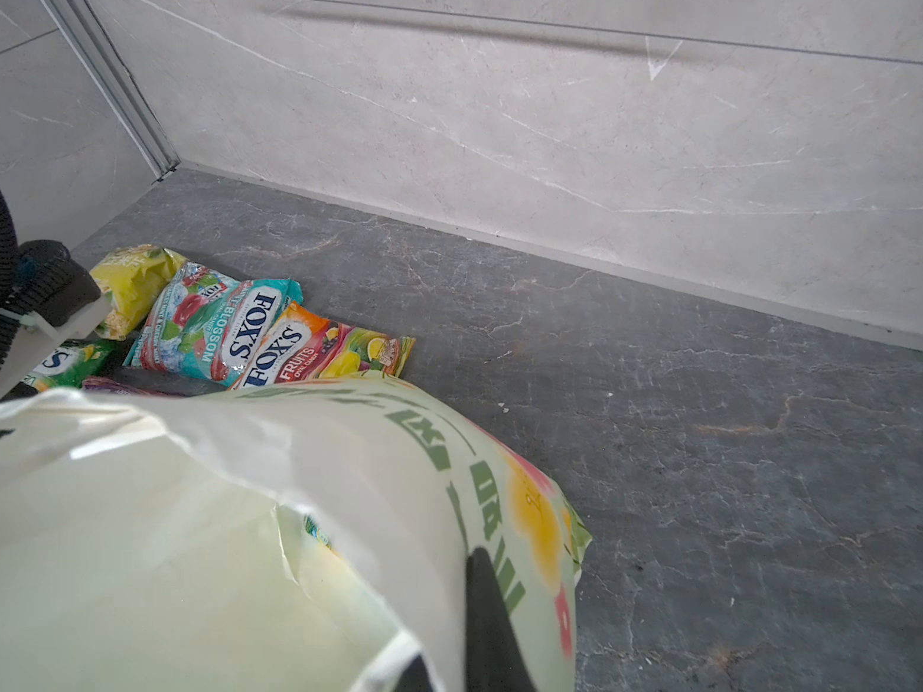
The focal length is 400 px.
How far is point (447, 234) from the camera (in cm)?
53.2
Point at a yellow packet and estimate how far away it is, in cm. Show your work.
Pixel: (135, 272)
Edges: (97, 264), (152, 304)
Size in pixels = √((152 − 97)² + (304 − 264)²) = 68 px
Actual size ≈ 7.4 cm
Distance from the camera = focal length × actual size ÷ size in pixels = 400 × 7.4 ÷ 68 = 43.5 cm
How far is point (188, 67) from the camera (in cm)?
54.4
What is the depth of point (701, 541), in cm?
31.9
